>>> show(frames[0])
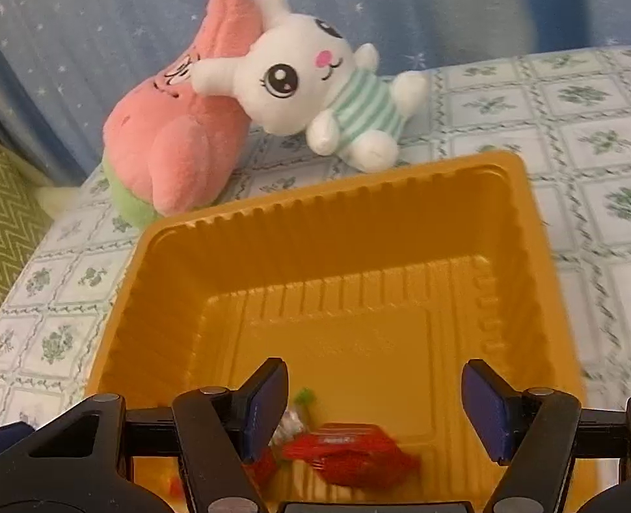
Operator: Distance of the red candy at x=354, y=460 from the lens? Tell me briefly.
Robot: 0.217 metres.
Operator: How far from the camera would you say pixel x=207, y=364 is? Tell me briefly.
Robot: Somewhere near 0.335 metres.
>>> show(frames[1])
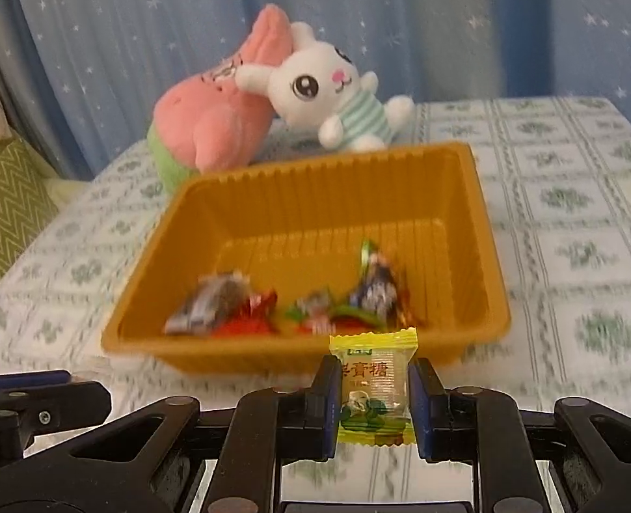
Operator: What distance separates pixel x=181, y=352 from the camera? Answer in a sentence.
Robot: It's about 0.298 metres away.
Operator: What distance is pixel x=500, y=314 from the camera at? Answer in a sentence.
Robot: That's 0.261 metres.
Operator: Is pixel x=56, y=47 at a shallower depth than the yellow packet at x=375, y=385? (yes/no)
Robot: no
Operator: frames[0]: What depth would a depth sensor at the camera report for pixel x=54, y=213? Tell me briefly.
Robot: Estimated at 1.149 metres.
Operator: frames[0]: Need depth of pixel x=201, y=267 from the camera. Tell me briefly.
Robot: Depth: 0.361 metres.
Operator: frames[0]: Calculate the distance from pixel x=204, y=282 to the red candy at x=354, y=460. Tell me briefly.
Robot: 0.198 metres or so.
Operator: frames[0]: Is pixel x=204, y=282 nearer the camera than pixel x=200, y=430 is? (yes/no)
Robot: no
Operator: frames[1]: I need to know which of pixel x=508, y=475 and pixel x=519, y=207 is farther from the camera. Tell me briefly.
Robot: Farther: pixel x=519, y=207
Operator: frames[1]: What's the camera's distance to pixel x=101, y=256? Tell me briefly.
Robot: Somewhere near 0.529 metres.
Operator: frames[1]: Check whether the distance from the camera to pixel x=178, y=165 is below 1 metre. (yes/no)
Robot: yes
